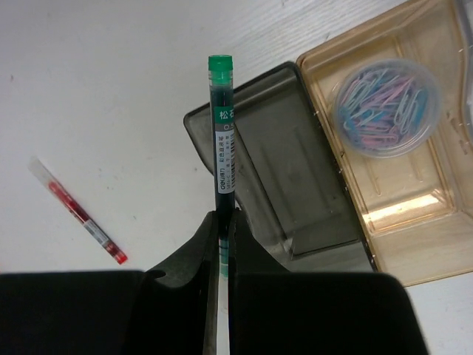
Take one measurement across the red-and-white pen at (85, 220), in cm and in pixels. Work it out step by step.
True span ≈ 14.6 cm
Opposite edges: (30, 161), (123, 262)
Apparent span = √((123 − 30)² + (262 − 161)²) = 137 px
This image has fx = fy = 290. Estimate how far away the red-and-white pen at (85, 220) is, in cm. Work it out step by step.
Distance from the camera = focal length × true span / apparent span = 290 × 14.6 / 137 = 30.9 cm
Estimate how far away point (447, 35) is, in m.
0.158
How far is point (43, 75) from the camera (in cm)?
27.8
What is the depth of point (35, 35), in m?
0.269
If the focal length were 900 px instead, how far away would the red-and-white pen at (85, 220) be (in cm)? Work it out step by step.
Distance from the camera = focal length × true span / apparent span = 900 × 14.6 / 137 = 95.9 cm
